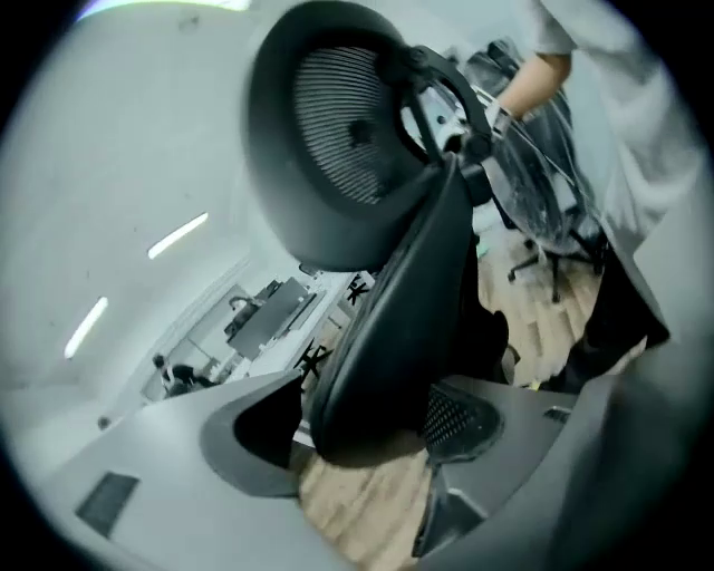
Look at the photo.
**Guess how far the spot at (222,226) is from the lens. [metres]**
3.446 m

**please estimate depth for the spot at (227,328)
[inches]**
111.6 in

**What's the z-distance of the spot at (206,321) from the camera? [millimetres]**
3221 mm

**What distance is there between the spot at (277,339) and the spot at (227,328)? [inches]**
101.2 in

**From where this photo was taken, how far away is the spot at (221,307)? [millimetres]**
3519 mm

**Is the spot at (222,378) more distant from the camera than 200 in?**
no

